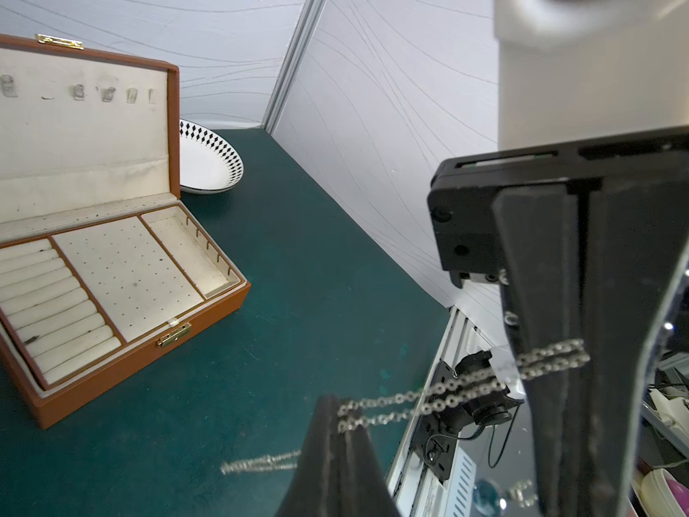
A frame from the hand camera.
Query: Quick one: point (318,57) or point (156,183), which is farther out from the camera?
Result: point (318,57)
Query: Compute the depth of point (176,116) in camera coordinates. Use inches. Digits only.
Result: 14.9
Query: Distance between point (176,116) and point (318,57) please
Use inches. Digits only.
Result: 19.3
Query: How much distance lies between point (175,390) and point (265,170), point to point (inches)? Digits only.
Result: 20.1
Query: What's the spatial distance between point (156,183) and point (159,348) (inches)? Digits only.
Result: 8.8
